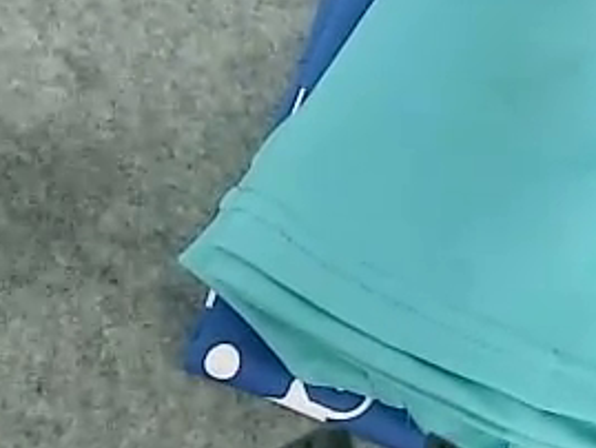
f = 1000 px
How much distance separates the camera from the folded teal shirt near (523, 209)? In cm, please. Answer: 29 centimetres.
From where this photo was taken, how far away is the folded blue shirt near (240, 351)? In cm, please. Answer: 29 centimetres.
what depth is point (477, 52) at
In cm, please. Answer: 30 centimetres.
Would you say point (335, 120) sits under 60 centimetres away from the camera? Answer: Yes.
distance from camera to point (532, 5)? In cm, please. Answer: 30 centimetres.
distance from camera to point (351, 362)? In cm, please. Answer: 27 centimetres.
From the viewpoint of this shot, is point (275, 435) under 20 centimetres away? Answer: No.
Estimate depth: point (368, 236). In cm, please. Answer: 28 centimetres.
